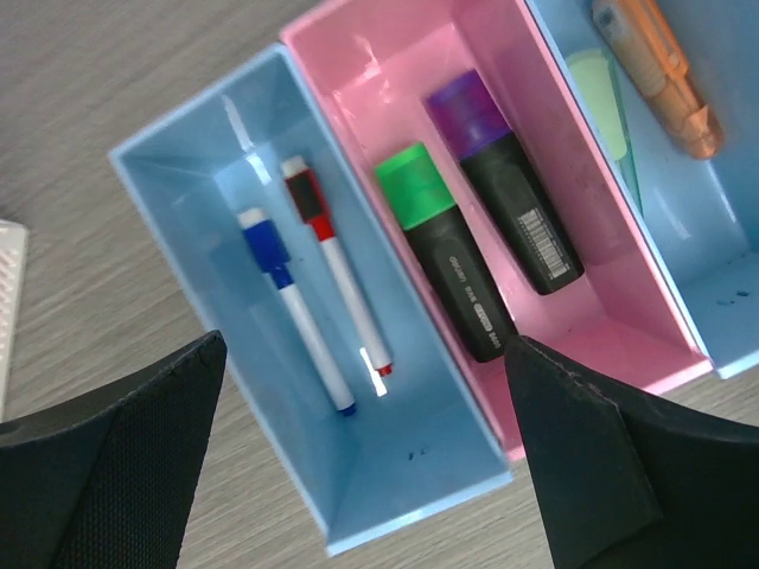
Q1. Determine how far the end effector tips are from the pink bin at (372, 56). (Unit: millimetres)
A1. ~134 mm

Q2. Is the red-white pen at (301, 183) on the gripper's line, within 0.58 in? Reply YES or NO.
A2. NO

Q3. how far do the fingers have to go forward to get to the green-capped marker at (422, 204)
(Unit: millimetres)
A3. ~81 mm

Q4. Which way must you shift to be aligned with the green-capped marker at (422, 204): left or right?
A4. right

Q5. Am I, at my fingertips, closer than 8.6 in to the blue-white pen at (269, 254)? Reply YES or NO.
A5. YES

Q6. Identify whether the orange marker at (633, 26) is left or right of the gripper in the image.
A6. right

